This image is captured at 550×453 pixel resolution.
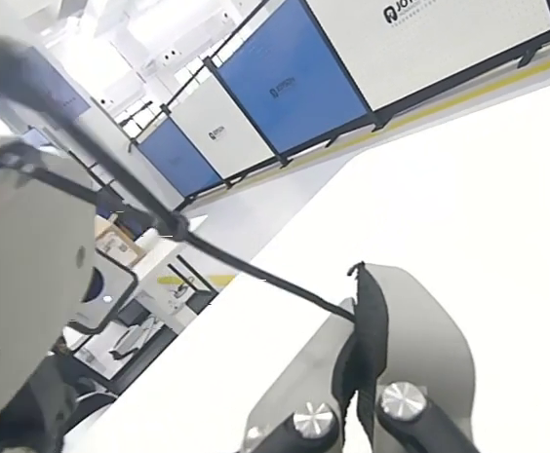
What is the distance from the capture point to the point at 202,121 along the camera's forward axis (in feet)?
14.56

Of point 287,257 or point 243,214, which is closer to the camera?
point 287,257

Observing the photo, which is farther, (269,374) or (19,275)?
(269,374)

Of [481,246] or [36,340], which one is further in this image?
[481,246]

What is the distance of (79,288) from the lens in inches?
4.54

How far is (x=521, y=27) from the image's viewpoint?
2180 millimetres

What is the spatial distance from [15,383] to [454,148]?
476 mm

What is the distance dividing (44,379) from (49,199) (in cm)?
4.9

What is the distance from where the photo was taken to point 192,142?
476.4cm

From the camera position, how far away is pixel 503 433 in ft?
0.57

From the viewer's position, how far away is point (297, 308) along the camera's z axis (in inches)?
16.55

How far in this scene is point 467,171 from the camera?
41.4cm

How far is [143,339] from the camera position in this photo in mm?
2929

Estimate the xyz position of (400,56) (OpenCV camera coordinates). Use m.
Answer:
(0.779, -0.975, 2.698)

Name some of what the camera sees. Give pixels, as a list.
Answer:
- black zip tie (267, 282)

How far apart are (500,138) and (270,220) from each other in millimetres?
2677

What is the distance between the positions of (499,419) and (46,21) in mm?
6471

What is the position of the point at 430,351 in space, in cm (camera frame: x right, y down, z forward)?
(3.6, 2.8, 9.2)
